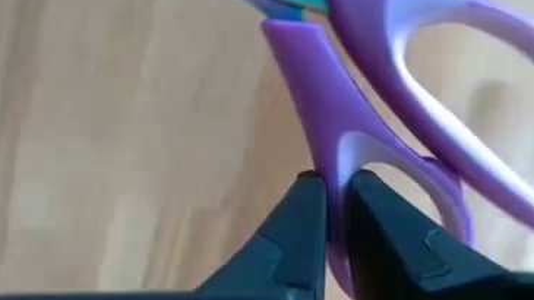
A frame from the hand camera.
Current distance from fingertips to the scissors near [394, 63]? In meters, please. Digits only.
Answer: 0.032
